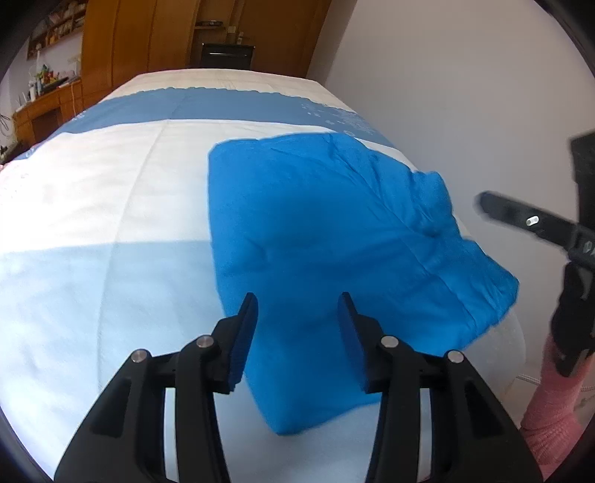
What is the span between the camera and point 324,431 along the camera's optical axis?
12.2 cm

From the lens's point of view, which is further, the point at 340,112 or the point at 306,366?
the point at 340,112

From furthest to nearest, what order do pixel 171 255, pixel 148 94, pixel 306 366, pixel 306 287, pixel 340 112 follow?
pixel 340 112, pixel 148 94, pixel 171 255, pixel 306 287, pixel 306 366

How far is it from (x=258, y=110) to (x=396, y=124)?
3.505 ft

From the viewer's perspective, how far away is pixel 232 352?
6.9cm

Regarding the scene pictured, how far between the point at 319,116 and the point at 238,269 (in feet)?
1.89

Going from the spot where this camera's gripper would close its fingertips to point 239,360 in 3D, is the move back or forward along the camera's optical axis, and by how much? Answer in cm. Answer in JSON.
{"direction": "back", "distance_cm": 5.8}

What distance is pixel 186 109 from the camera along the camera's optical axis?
0.41 metres

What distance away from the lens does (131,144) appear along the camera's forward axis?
0.934 feet

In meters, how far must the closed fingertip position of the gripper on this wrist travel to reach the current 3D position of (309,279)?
0.03

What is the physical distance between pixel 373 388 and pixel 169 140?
412mm

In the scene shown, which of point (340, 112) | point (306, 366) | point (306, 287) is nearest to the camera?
point (306, 366)

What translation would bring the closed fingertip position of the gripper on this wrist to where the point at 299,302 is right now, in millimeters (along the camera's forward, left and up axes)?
(12, -1, -2)

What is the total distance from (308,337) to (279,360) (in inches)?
0.88

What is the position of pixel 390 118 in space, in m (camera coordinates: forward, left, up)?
(1.207, -0.583, 0.803)

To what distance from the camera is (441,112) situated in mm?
848

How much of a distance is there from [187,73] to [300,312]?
1072mm

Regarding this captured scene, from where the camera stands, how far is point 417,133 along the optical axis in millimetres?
1042

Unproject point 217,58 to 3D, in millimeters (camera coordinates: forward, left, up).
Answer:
(1250, 632, 1453)

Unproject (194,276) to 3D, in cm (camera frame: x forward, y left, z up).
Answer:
(18.1, 8.9, -2.8)

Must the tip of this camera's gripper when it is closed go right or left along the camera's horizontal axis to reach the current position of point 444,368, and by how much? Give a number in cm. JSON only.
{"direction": "right", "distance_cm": 5.0}

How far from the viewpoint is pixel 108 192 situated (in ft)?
0.69

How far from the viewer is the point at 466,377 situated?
48mm

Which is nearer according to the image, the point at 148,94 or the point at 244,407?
the point at 244,407

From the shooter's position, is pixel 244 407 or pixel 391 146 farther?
pixel 391 146

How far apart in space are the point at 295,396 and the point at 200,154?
0.33 metres

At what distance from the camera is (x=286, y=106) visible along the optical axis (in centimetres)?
56.7
